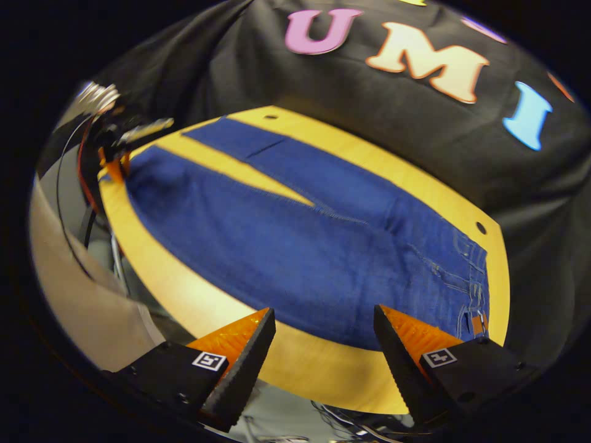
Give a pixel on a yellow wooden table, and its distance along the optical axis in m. 312,368, 0.163 meters
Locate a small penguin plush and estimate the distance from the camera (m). Not in view
